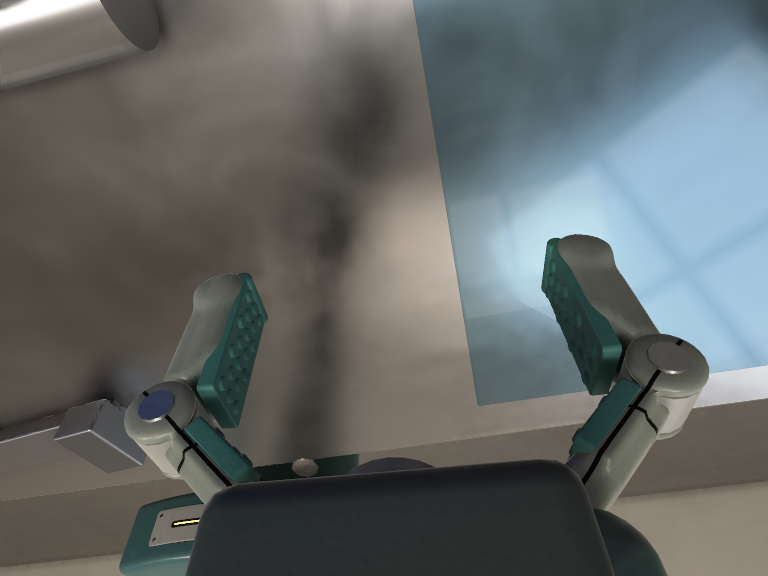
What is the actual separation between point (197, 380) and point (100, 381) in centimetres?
23.1

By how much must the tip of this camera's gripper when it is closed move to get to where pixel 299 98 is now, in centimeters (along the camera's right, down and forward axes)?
(-3.4, -6.6, 5.6)

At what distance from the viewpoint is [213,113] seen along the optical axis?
17.9cm

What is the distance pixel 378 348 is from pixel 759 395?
24.8 cm

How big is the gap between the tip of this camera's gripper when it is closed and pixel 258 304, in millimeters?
35

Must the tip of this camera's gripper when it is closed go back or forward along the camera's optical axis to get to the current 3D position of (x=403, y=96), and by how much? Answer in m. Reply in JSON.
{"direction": "forward", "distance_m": 0.056}

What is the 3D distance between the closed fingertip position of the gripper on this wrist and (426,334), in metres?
0.147

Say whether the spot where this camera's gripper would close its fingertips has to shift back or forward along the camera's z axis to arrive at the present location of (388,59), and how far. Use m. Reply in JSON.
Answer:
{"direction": "forward", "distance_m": 0.047}

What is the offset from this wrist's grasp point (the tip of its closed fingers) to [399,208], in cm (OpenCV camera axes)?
(0.3, -3.2, 8.8)

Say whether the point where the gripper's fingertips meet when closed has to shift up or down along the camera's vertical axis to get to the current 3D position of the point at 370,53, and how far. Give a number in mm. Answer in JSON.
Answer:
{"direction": "up", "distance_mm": 78}

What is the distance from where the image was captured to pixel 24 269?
227mm

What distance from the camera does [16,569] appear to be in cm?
280.5

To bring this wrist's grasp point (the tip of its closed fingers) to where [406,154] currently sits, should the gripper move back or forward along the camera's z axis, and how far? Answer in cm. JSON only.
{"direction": "forward", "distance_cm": 7.1}

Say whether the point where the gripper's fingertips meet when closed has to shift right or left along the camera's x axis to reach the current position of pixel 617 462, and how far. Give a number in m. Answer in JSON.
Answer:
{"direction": "right", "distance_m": 0.032}

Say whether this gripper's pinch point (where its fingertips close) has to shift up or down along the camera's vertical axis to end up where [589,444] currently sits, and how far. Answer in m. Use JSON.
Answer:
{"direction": "down", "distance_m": 0.027}

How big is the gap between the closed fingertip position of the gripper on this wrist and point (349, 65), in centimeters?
9.0

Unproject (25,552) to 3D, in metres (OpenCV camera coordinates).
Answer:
(-1.992, 1.469, 2.692)

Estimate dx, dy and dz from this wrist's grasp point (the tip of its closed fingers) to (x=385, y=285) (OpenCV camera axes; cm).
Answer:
(-0.3, 0.1, 11.8)

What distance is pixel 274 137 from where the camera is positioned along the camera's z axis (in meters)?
0.186

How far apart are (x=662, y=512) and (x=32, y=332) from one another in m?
2.735
